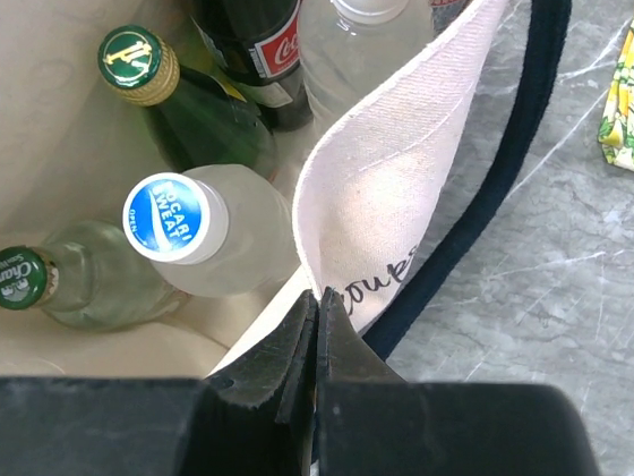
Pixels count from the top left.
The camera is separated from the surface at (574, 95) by 345 mm.
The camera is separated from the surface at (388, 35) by 170 mm.
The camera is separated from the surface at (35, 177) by 210 mm.
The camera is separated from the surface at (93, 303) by 227 mm.
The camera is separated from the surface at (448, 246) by 344 mm.
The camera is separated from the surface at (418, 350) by 345 mm.
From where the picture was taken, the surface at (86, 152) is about 238 mm away.
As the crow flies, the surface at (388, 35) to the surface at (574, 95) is 252 mm.
